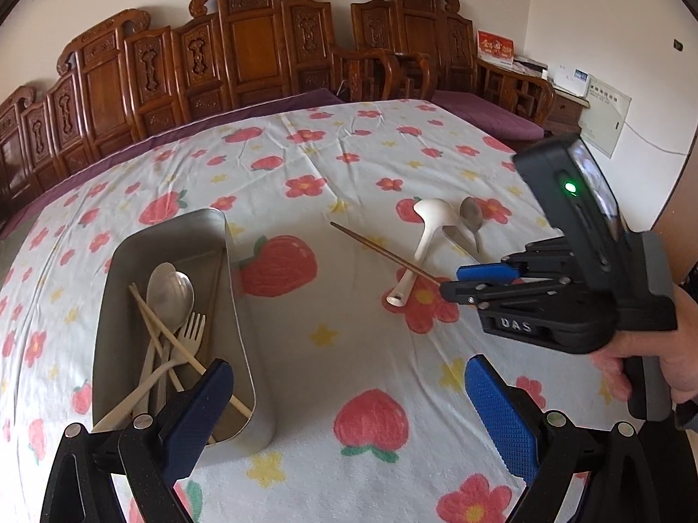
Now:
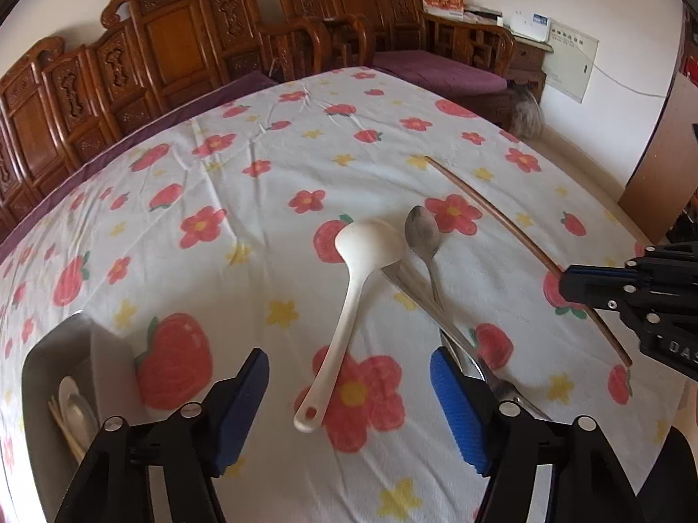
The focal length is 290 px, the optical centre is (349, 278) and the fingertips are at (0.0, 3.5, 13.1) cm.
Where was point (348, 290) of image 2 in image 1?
[423, 234]
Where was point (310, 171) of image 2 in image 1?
[390, 167]
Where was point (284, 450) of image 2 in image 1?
[371, 329]
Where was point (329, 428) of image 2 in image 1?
[406, 315]
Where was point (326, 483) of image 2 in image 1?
[402, 355]
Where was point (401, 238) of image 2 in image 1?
[457, 214]
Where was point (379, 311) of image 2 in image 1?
[441, 254]
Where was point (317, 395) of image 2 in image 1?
[402, 289]
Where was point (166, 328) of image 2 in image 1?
[274, 243]
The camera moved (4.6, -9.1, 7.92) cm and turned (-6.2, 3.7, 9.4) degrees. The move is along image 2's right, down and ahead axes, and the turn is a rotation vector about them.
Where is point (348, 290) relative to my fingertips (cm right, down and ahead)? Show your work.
Same point in image 1: (423, 234)
Lens distortion: small
With the camera's turn undone = (423, 234) rotated by (6.2, -3.7, -9.4) degrees = (394, 192)
Disparity in y = 192 − 290 = -98 px
Pixels from centre = 192 − 278 = -86 px
Depth = (focal length × move down − pixels from centre × move ahead) ÷ disparity = (290 × (-9.1) − (-86) × 7.92) ÷ (-98) = (-2639 − (-681.12)) ÷ (-98) = -1957.88 ÷ (-98) = 20.0 cm
Right of the camera = (x − centre x) × depth ÷ focal length = (348 − 349) × 20.0 ÷ 290 = -0.1 cm
Down from the camera = (y − centre y) × depth ÷ focal length = (290 − 278) × 20.0 ÷ 290 = 0.8 cm
From the fingertips = (right, down, depth) − fingertips = (-0.1, 0.8, 20.0) − (0.0, 3.5, 13.1) = (-0.1, -2.7, 6.9) cm
If I closed now, would that point be between the fingertips? no
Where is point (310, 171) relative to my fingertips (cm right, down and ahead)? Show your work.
Same point in image 1: (390, 167)
Lens distortion: too large to triangulate
Estimated depth ≈ 29.4 cm
Right of the camera ≈ -4.2 cm
Down from the camera ≈ -11.5 cm
From the fingertips = (right, down, depth) − fingertips = (-4.2, -11.5, 29.4) − (0.0, 3.5, 13.1) = (-4.2, -15.0, 16.3) cm
If I closed now, would that point be between the fingertips? no
